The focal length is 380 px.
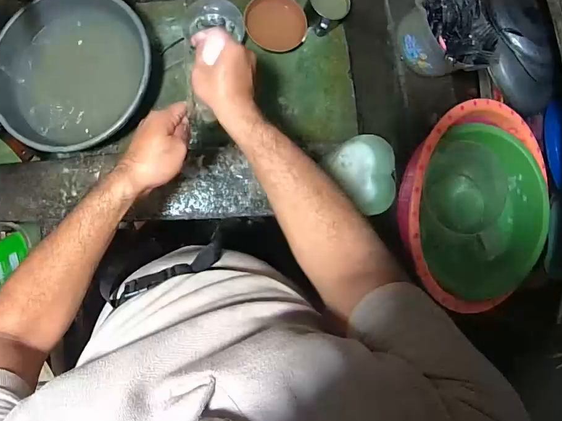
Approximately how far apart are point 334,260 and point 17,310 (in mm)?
322

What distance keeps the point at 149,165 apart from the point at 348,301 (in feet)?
0.85

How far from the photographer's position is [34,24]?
2.287ft

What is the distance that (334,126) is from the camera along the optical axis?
955 mm

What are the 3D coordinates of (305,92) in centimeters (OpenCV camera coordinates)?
(7.2, -29.0, 93.2)

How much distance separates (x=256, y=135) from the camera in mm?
431

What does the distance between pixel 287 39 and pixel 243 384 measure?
0.77 metres

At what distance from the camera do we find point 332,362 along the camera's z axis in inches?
9.61

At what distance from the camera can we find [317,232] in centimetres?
40.5

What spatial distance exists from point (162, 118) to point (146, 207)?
310 millimetres

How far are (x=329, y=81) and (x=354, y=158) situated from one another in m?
0.32

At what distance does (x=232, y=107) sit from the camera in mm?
427

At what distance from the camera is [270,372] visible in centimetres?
23.6

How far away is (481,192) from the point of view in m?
0.67

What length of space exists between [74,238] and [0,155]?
712 millimetres

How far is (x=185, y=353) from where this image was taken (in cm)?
27.3

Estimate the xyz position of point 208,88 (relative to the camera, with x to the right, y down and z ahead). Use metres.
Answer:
(-0.081, -0.143, 0.424)

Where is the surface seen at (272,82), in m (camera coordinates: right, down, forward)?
(-0.012, -0.313, 0.914)
